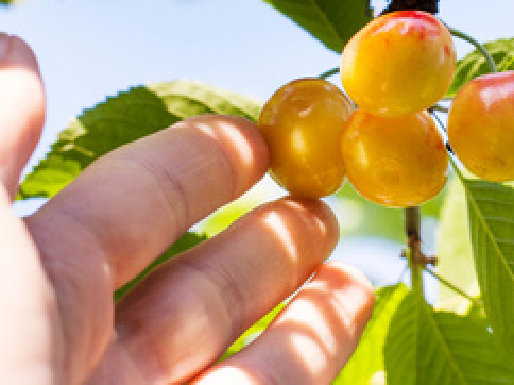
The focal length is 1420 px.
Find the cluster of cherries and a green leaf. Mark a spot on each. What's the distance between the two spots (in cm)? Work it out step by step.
Cluster of cherries: at (404, 120), depth: about 27.7 cm
Green leaf: at (128, 126), depth: about 30.8 cm
Gap in the image plane: about 6.0 cm
Depth gap = 30.8 - 27.7 = 3.1 cm
Straight-line distance = sqrt(gap in the image plane^2 + depth gap^2) = sqrt(6.0^2 + 3.1^2) = 6.8 cm
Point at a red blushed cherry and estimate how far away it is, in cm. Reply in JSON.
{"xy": [506, 126], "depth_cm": 26.6}
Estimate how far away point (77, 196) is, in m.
0.271
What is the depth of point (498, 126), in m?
0.267
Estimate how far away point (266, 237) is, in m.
0.290
